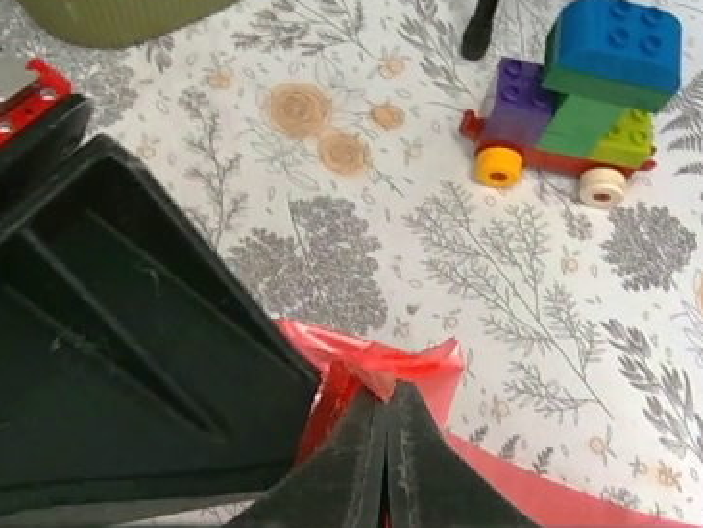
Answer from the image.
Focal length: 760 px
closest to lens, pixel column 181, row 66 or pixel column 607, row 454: pixel column 607, row 454
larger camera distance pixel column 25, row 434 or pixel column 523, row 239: pixel column 523, row 239
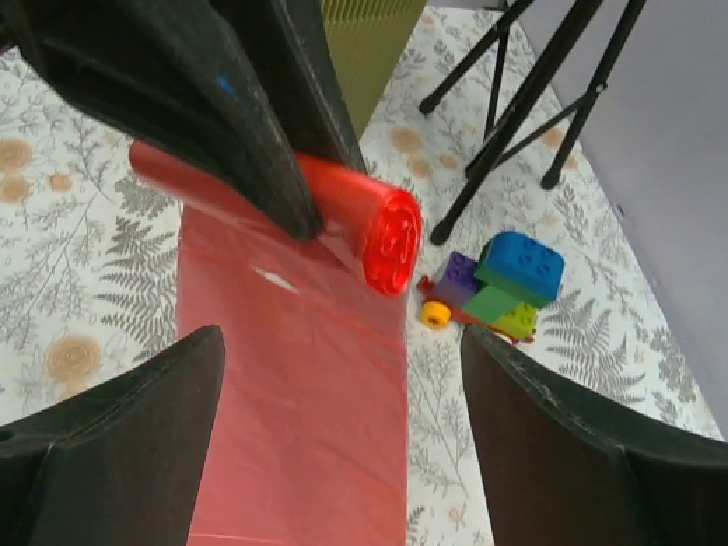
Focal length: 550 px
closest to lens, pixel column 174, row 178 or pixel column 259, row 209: pixel column 259, row 209
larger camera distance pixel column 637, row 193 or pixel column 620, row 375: pixel column 637, row 193
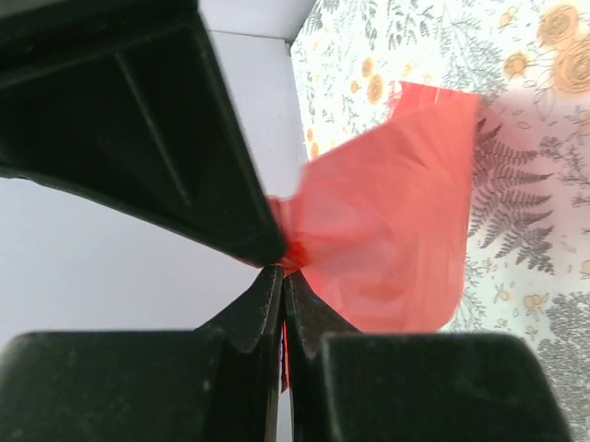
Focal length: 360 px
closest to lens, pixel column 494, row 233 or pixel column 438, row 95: pixel column 494, row 233
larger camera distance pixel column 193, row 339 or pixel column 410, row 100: pixel column 410, row 100
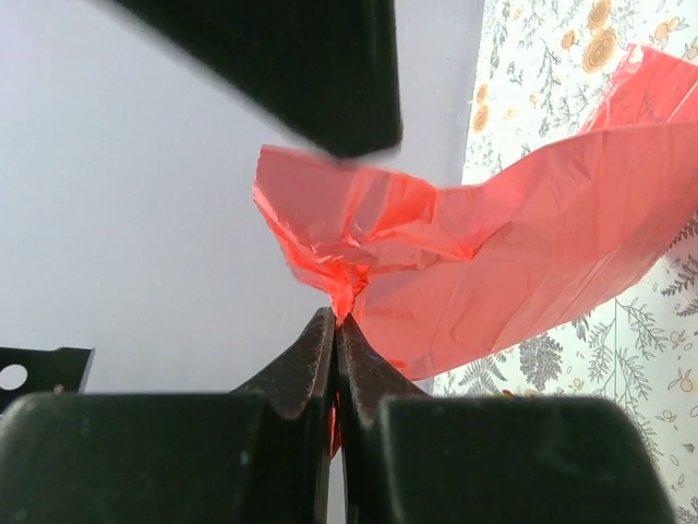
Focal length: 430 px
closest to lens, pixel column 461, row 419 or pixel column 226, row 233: pixel column 461, row 419
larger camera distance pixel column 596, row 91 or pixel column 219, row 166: pixel column 219, row 166
